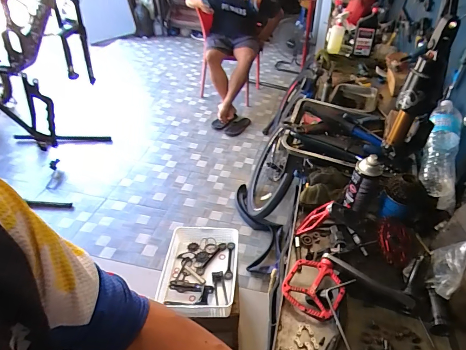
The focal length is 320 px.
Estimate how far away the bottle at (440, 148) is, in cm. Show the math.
Edges: (447, 100), (435, 197)
Actual size ≈ 27.7 cm
Size in the image = √((447 - 435)² + (197 - 100)²) = 98 px
Depth = focal length × actual size / size in the image = 320 × 27.7 / 98 = 90.4 cm
